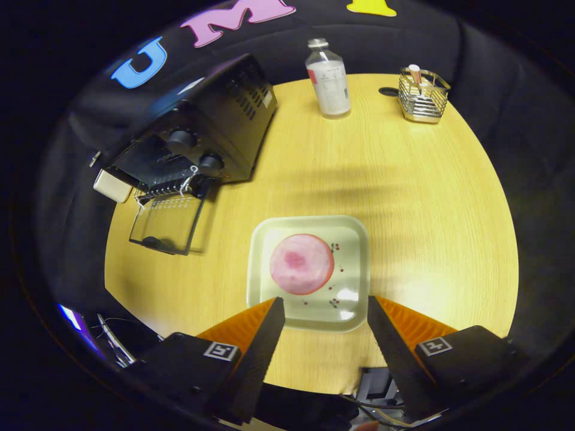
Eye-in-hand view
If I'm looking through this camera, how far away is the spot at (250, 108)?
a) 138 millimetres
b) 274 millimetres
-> b) 274 millimetres
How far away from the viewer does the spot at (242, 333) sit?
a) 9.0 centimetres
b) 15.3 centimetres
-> a) 9.0 centimetres
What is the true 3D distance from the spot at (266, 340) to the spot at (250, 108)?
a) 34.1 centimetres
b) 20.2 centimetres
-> a) 34.1 centimetres
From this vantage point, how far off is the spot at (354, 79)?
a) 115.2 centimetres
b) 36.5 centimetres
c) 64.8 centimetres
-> b) 36.5 centimetres
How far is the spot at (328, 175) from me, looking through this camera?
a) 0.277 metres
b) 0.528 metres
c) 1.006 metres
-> a) 0.277 metres
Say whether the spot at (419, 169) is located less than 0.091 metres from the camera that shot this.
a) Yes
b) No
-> b) No
